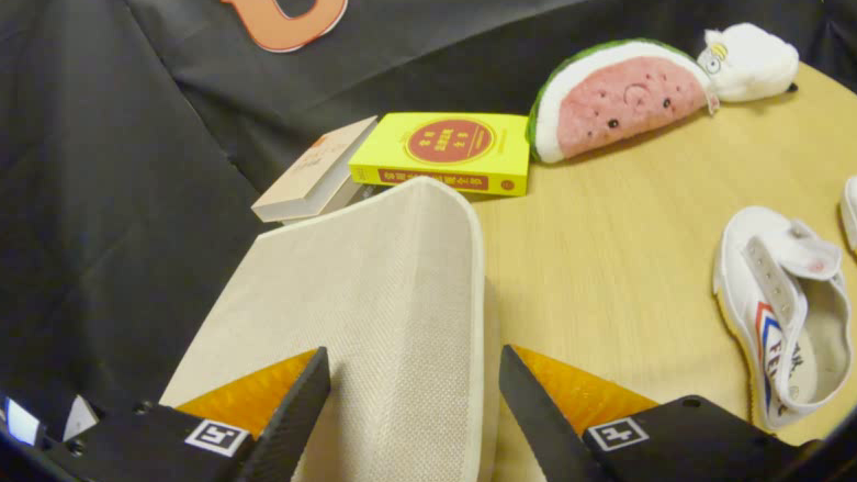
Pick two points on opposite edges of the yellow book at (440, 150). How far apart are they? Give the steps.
Physical span ≈ 26.1 cm
Endpoints: (360, 146), (527, 156)
Span in pixels = √((527 − 360)² + (156 − 146)²) = 167 px
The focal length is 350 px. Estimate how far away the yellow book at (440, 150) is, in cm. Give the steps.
Depth = focal length × physical span / span in pixels = 350 × 26.1 / 167 = 54.7 cm
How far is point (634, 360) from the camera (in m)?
0.214
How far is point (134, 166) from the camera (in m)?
0.679
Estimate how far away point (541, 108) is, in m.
0.471
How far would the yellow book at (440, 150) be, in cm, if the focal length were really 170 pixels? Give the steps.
Depth = focal length × physical span / span in pixels = 170 × 26.1 / 167 = 26.6 cm
